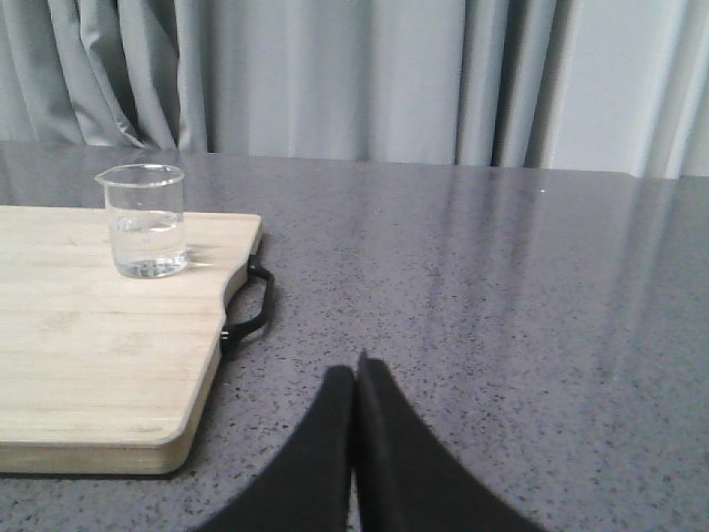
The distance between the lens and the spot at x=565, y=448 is 0.242 m.
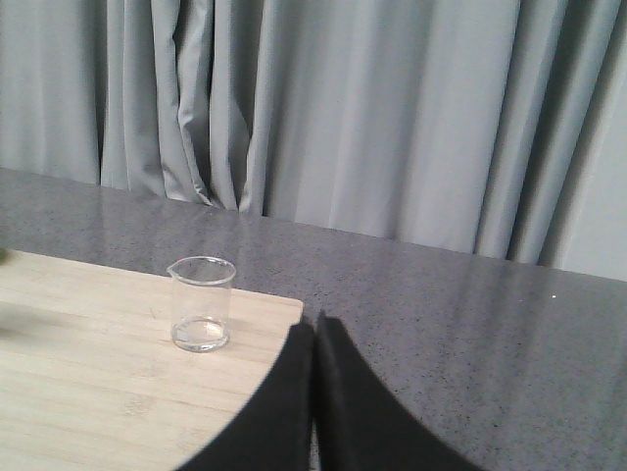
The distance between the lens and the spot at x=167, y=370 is 0.347 m.
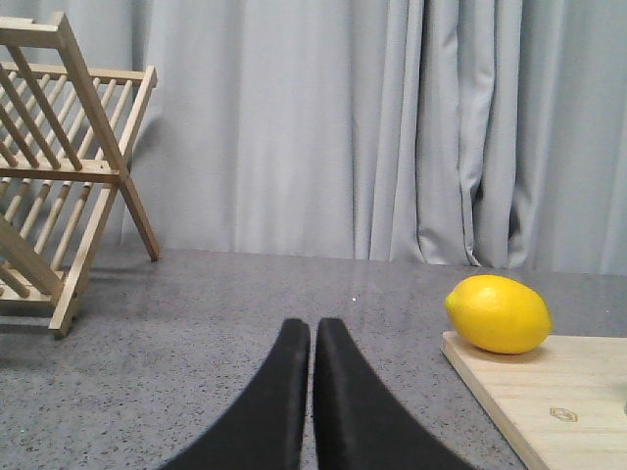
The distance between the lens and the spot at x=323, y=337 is 0.102 m.
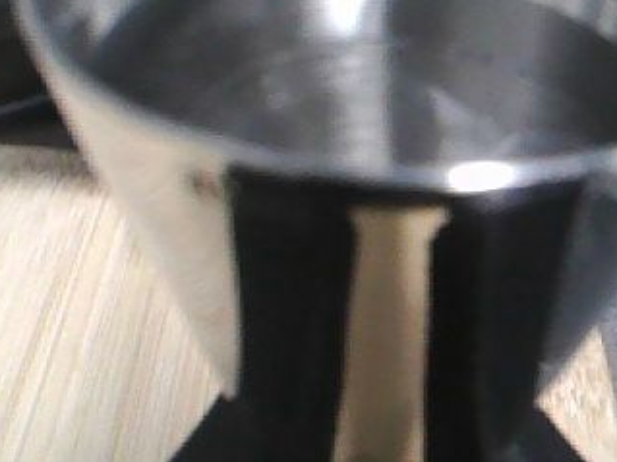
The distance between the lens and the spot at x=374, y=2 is 0.094 m.
